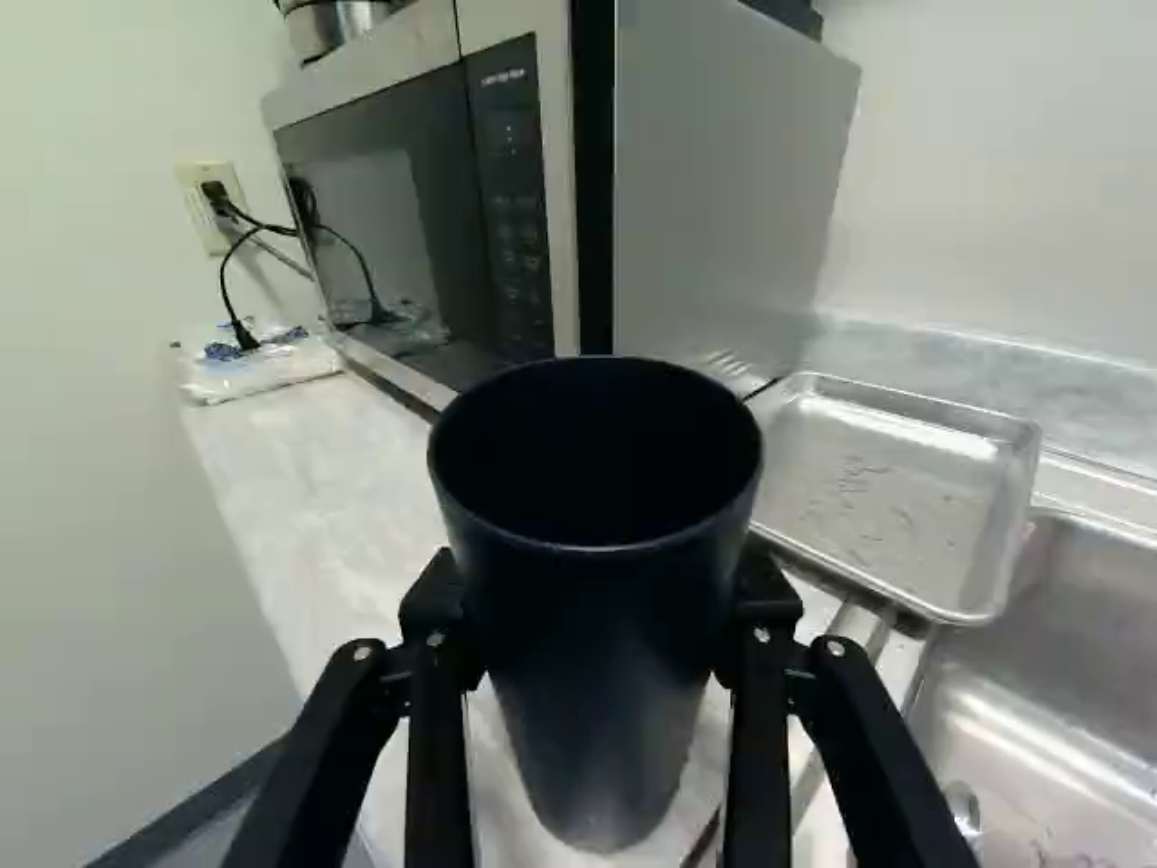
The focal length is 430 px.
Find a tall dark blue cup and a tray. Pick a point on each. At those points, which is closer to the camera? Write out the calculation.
Tall dark blue cup: at (597, 478), depth ≈ 14.5 cm
Tray: at (897, 489), depth ≈ 36.8 cm
Depths: 14.5 < 36.8
Answer: tall dark blue cup
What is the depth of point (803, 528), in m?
0.327
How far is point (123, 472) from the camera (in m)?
0.633
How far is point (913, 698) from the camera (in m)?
0.233
